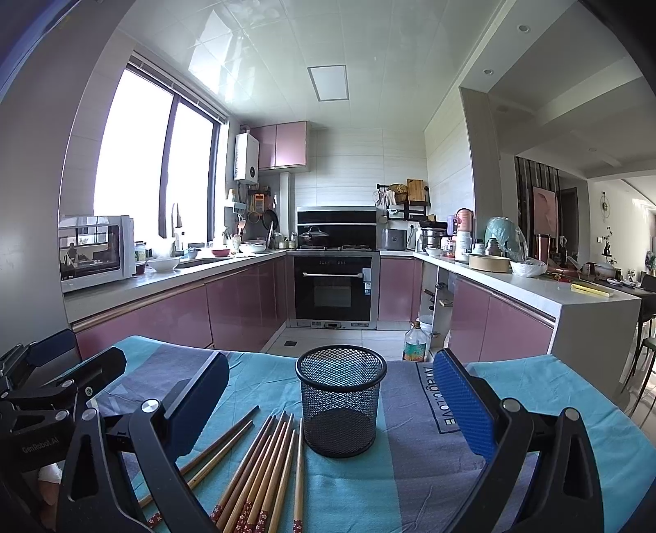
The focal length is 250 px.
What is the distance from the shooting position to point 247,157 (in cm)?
226.0

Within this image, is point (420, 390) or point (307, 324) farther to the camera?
point (307, 324)

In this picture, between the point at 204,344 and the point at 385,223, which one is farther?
the point at 385,223

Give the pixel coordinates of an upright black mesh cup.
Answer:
[341, 404]

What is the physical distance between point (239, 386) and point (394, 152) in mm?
2958

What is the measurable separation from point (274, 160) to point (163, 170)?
4.483 ft

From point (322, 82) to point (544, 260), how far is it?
204.8 cm

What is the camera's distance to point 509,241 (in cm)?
126.4

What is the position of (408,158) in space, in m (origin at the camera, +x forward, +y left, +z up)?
(2.593, -0.931, 1.464)

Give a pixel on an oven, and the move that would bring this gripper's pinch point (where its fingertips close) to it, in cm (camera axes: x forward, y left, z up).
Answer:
(334, 289), offset (229.0, -4.8, -2.1)

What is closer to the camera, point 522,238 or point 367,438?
point 367,438

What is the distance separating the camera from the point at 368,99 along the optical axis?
1885 millimetres

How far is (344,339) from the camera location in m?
2.240

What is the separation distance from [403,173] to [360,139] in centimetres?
65.4

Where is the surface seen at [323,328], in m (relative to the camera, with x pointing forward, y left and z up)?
(2.508, 0.064, -0.452)

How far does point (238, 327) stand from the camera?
1450 millimetres

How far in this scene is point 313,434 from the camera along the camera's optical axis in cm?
21.8

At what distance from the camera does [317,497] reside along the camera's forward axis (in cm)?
15.9

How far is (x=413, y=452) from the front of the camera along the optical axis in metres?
0.210
